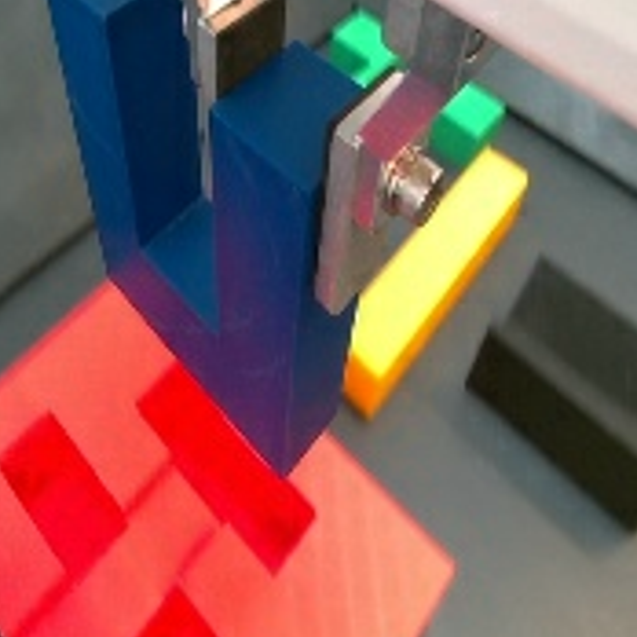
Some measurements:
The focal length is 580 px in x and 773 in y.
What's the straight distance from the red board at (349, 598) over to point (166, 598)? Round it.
The vector from the red board at (349, 598) to point (166, 598) has a length of 3 in.
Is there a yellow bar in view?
Yes, a long yellow bar is in view.
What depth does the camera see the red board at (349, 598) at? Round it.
Seen from the camera, the red board at (349, 598) lies at a depth of 11 in.
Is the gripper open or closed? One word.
Closed
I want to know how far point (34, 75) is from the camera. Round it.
The estimated depth of point (34, 75) from the camera is 16 in.
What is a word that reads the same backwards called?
A word that reads the same backwards is called a palindrome.
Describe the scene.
A blue U-shaped piece is held between metal gripper fingers above a red board with rectangular recesses. A yellow bar, a black block and green pieces lie on the grey surface nearby.
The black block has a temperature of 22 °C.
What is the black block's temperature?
The black block's temperature is 22 °C.
